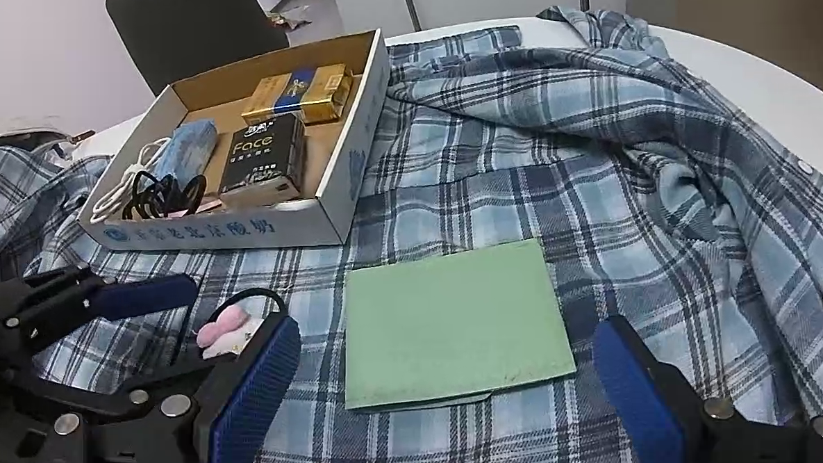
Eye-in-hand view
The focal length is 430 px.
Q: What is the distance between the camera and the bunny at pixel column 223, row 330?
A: Around 17.6 cm
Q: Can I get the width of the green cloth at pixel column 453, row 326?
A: Around 9.7 cm
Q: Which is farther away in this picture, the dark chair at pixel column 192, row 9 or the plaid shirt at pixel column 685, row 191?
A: The dark chair
